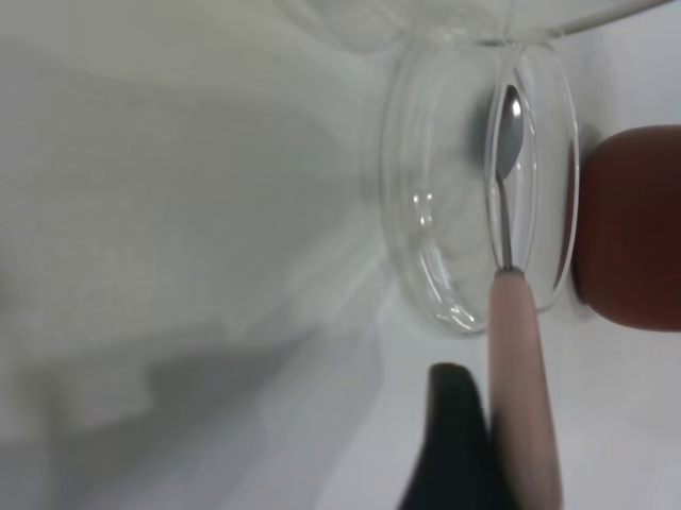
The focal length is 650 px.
Distance from camera to the spot at column 198, row 485 minus distance to the spot at column 45, row 88: what is it? Tell me briefly. Answer: By about 2.8 centimeters.
Is the spot at column 206, row 253 or is the spot at column 644, row 102 the farther one from the camera? Answer in a sentence. Answer: I think the spot at column 644, row 102.
Roughly how far is the spot at column 644, row 102 from the spot at column 246, row 68 in the actual scene? Tell me briefly. Answer: Approximately 36.9 centimeters.
Distance between the spot at column 253, row 94 and the spot at column 206, row 253 please
Answer in a sentence. Answer: They're about 3.3 centimeters apart.
What depth does the camera see the spot at column 246, row 68 at? Answer in a sentence. Answer: The spot at column 246, row 68 sits about 12.3 centimeters away.
